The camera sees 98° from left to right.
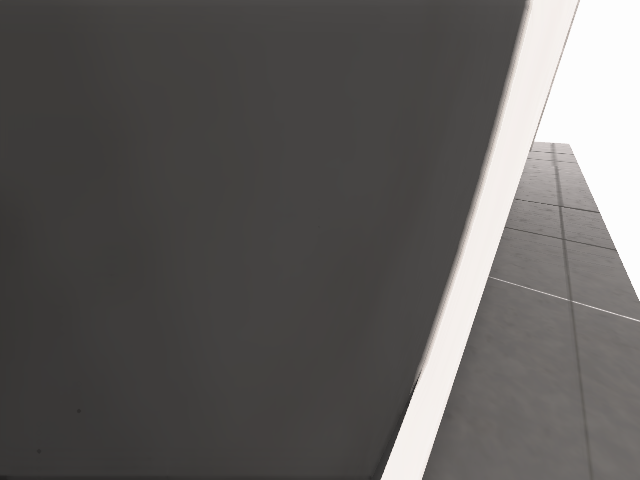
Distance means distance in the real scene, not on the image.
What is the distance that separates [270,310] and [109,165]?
9.0 centimetres

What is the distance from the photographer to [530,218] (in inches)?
66.90

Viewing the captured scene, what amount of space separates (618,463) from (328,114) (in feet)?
2.972

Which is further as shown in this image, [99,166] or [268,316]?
[268,316]

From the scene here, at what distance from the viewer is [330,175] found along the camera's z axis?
0.484ft

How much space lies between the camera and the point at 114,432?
3.43 inches

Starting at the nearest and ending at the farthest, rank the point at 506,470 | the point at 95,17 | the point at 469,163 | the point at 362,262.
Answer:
1. the point at 95,17
2. the point at 362,262
3. the point at 469,163
4. the point at 506,470

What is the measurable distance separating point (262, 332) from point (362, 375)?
206 millimetres

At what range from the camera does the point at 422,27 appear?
0.192 metres

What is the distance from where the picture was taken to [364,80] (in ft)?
0.492

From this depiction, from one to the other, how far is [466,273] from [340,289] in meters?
0.171

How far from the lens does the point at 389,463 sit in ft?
0.054

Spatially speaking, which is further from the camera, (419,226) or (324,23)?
(419,226)

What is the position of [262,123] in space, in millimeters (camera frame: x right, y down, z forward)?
(-21, -43, 102)

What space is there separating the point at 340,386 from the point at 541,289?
46.45 inches

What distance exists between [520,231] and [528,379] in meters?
1.060

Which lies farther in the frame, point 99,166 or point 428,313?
point 428,313

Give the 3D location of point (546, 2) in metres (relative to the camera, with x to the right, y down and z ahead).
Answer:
(0.016, -0.017, 0.020)

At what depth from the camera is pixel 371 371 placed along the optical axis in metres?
0.326

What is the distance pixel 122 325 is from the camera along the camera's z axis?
0.264ft

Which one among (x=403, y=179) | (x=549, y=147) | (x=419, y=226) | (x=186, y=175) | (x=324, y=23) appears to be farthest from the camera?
(x=549, y=147)

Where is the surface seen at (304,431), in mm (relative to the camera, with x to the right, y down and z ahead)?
(-12, 145, 210)

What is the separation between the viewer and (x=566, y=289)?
1.077 m
